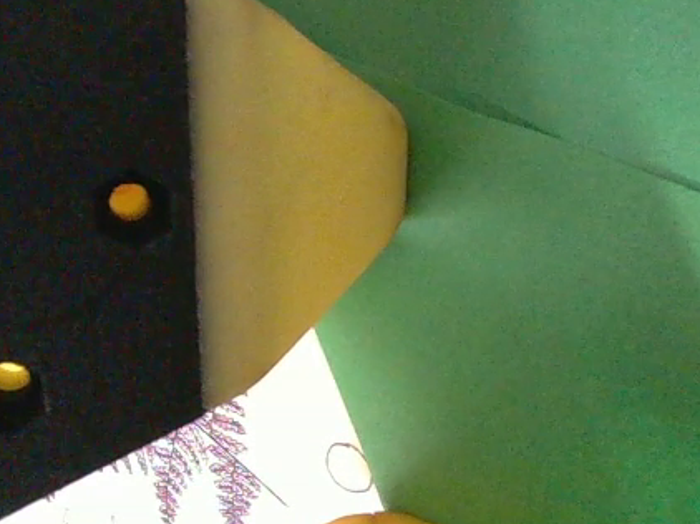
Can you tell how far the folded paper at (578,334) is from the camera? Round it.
around 7 centimetres
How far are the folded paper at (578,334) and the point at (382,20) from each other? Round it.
around 5 centimetres
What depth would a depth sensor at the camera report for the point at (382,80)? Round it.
around 9 centimetres
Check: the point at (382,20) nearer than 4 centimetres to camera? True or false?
false
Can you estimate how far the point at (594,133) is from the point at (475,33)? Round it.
around 2 centimetres
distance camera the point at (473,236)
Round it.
around 8 centimetres
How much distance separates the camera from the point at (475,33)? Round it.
around 8 centimetres
